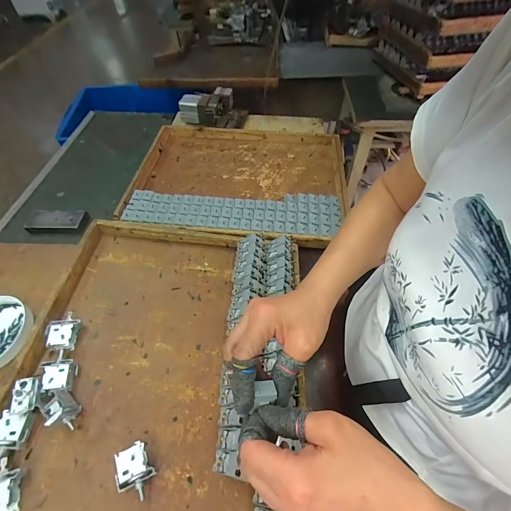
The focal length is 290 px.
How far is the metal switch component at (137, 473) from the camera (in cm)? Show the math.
Opposite edges: (140, 440), (140, 501)
Real size ≈ 7.2 cm
Size in pixels = 501 − 440 = 61 px
Depth = focal length × real size / size in pixels = 290 × 7.2 / 61 = 34.2 cm
